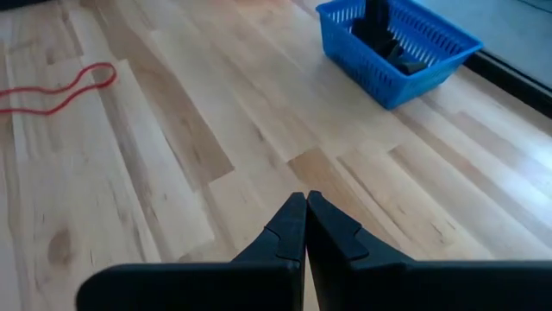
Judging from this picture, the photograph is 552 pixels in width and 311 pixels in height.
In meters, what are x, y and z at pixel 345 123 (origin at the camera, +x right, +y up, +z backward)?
(0.068, 0.034, -0.298)

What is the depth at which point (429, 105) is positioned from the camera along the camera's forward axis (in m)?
0.314

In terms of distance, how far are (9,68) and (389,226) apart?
479mm

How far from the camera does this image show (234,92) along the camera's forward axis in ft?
1.066

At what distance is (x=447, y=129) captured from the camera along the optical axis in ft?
0.965

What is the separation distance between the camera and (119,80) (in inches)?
13.27

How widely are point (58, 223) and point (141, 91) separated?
0.539 feet

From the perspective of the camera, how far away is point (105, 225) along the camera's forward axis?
0.233 metres

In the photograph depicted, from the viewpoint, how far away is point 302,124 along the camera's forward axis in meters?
0.297

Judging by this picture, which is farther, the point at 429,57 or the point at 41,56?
the point at 41,56

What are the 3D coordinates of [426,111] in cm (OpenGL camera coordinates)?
(16.1, 4.9, -30.9)

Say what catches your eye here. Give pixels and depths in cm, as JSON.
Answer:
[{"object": "blue basket", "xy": [397, 45], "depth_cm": 30.6}]

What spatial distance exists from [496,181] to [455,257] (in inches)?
3.64

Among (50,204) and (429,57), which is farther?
(429,57)

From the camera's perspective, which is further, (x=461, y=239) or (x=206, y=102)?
(x=206, y=102)

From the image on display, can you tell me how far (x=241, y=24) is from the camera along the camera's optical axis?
0.408 metres

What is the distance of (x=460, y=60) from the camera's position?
0.284m

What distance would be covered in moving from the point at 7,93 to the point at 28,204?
17.1cm
